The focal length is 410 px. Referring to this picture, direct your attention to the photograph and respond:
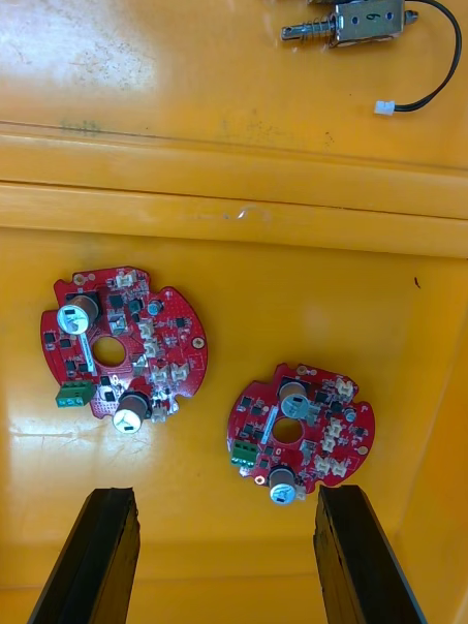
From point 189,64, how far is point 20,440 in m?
0.231

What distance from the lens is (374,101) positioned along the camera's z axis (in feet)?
0.652

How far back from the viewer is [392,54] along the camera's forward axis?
0.192 meters

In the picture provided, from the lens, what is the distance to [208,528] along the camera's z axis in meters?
0.291

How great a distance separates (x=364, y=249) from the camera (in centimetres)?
15.7

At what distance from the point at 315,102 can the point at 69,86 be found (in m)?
0.115

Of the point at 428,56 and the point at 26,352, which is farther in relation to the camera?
the point at 26,352

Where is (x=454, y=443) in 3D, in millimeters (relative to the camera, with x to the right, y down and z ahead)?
(140, 84, 258)

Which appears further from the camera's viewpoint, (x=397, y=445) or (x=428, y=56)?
(x=397, y=445)

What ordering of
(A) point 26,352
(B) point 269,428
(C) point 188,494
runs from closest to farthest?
(A) point 26,352 < (B) point 269,428 < (C) point 188,494

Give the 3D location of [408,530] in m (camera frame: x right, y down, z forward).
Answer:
(0.130, 0.163, 0.301)

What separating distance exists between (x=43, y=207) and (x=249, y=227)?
2.84 inches

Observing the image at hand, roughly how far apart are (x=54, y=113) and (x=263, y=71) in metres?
0.100

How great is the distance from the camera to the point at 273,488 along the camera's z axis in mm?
253

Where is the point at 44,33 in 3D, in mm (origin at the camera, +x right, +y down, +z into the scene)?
(-82, -121, 173)

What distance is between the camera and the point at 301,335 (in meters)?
0.241

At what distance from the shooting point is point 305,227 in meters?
0.151

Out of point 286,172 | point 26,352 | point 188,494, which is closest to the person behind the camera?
point 286,172

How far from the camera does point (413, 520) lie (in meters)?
0.295

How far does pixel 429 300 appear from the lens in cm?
24.2

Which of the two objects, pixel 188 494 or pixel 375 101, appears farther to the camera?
pixel 188 494

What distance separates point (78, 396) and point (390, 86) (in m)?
0.226

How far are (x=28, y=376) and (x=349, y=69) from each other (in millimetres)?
235
